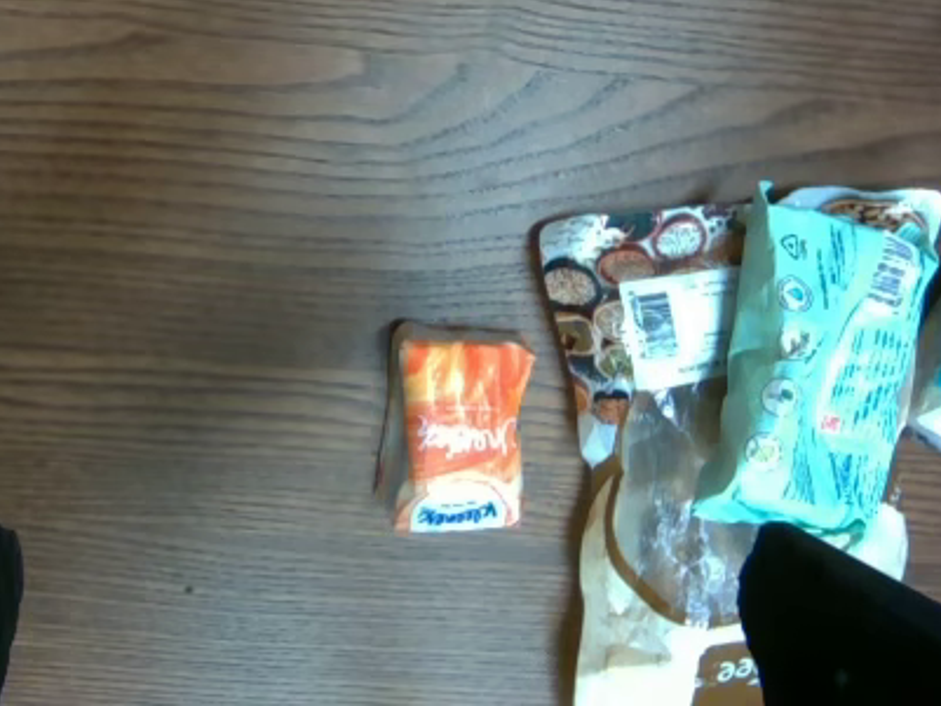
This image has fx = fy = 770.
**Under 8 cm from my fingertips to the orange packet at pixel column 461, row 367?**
No.

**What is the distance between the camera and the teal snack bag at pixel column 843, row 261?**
About 26.3 cm.

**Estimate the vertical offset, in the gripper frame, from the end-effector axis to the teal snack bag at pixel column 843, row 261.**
Down: 3.6 cm.

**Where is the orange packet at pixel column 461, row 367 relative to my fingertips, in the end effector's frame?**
Right: 3.2 cm / down: 7.5 cm / forward: 16.3 cm.

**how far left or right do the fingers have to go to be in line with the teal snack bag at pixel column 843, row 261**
Right: 16.4 cm.

